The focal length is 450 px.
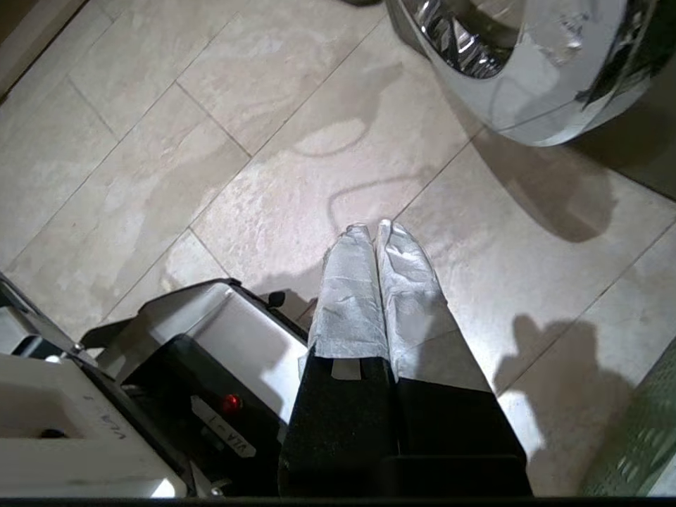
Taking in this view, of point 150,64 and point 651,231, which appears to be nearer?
point 651,231

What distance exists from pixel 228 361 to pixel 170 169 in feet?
2.07

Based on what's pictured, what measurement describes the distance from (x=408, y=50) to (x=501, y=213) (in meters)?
0.41

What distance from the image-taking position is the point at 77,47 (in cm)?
130.8

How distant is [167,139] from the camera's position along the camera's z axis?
1.10m

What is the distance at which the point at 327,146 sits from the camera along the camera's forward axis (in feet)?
3.14

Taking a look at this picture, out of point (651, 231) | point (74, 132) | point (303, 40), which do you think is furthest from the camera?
point (74, 132)

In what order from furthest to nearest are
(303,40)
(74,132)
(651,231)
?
(74,132), (303,40), (651,231)

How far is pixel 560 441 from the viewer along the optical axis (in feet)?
2.27

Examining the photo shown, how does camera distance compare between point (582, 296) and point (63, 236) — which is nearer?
point (582, 296)

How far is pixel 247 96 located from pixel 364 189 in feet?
1.28

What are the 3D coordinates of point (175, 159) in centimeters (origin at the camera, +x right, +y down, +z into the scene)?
(-38.6, -22.4, 107.9)

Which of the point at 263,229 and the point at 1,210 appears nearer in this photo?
the point at 263,229

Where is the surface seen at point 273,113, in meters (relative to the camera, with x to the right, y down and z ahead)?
(-0.145, -0.315, 1.023)

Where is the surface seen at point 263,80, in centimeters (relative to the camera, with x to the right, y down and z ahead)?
(-17.5, -40.2, 105.7)

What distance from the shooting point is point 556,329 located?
2.406 ft

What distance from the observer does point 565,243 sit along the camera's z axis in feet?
2.50

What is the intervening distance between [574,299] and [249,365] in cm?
52.4

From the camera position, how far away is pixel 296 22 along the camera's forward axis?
1073mm

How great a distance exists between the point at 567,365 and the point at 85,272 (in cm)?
104.3

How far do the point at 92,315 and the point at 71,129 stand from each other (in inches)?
21.36

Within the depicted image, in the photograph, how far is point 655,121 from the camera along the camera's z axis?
1.929 ft

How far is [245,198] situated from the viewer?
3.237 ft
